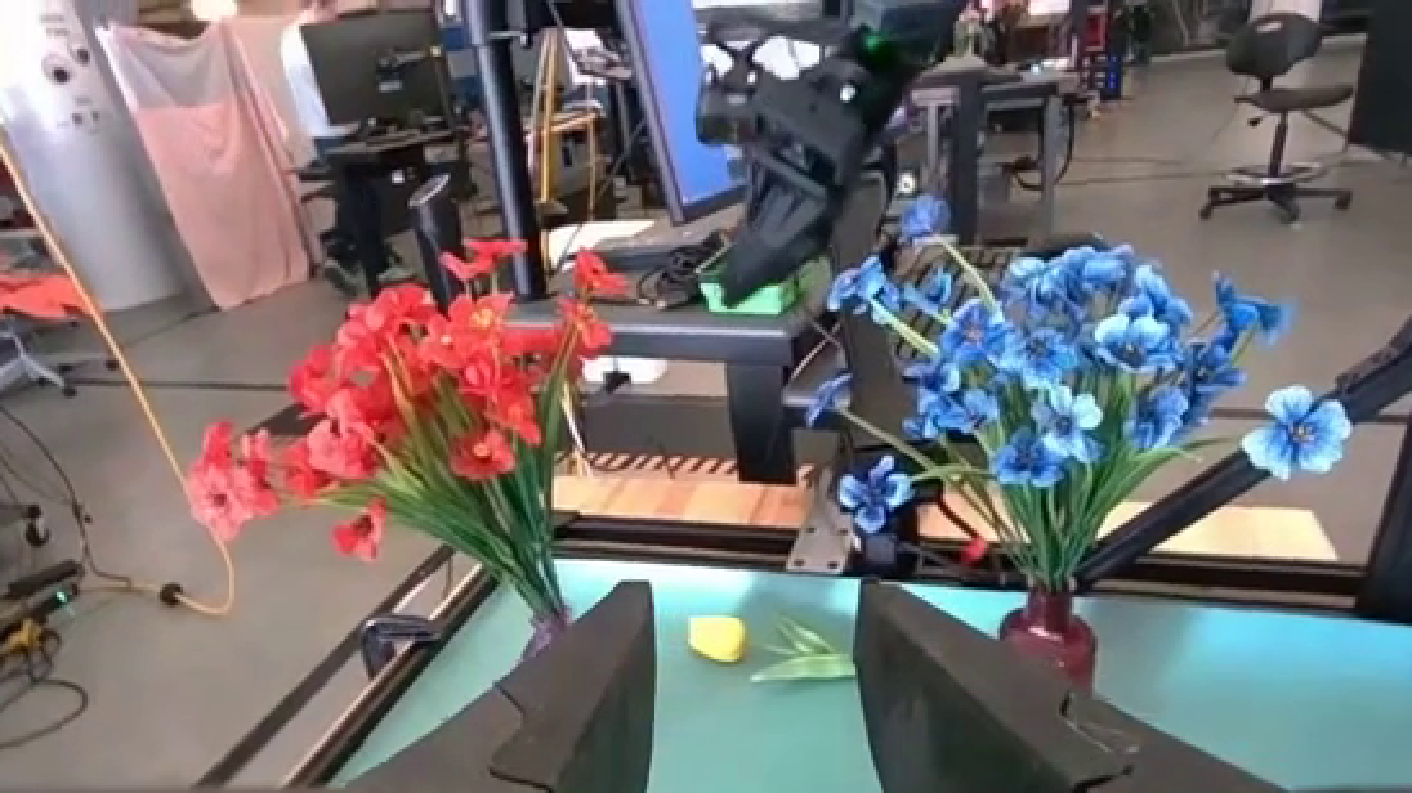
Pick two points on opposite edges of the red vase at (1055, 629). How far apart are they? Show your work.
Physical span: about 5.1 cm
Endpoints: (1020, 608), (1095, 652)
Span in pixels = sqrt((1095 - 1020)^2 + (652 - 608)^2) = 87 px
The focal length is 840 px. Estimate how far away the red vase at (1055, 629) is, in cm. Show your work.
Depth = focal length * physical span / span in pixels = 840 * 5.1 / 87 = 49.2 cm
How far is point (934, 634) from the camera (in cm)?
8.8
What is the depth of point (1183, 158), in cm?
466.6
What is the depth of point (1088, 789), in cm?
5.8
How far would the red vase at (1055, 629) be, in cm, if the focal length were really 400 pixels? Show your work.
Depth = focal length * physical span / span in pixels = 400 * 5.1 / 87 = 23.4 cm
